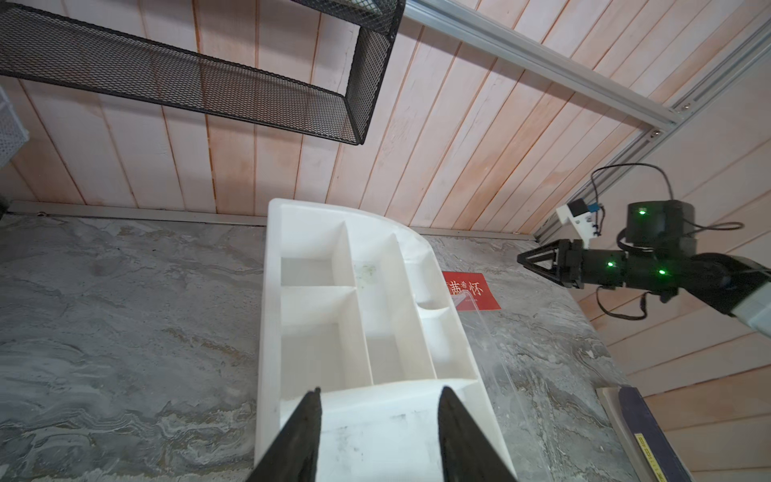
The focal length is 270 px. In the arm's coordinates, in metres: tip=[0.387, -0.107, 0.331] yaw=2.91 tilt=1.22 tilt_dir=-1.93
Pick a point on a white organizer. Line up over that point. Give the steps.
White organizer: at (343, 322)
Where the gripper would land: (293, 473)
Error right in the picture ~ 0.003 m
Error up in the picture ~ 0.073 m
Picture right, in the arm's axes = (cos(yaw), sin(yaw)) = (cos(2.91), sin(2.91)) = (-0.973, 0.230)
Picture up, in the arm's axes = (-sin(yaw), cos(yaw)) = (-0.230, -0.973)
Move = error right * picture right + error up * picture up = 0.003 * (-0.973, 0.230) + 0.073 * (-0.230, -0.973) = (-0.020, -0.070) m
New position = tip + move = (0.387, -0.107) + (-0.020, -0.070) = (0.367, -0.177) m
Distance to move = sqrt((-0.020)**2 + (-0.070)**2) = 0.073 m
Already lined up (within 0.02 m)? 0.073 >= 0.02, so no
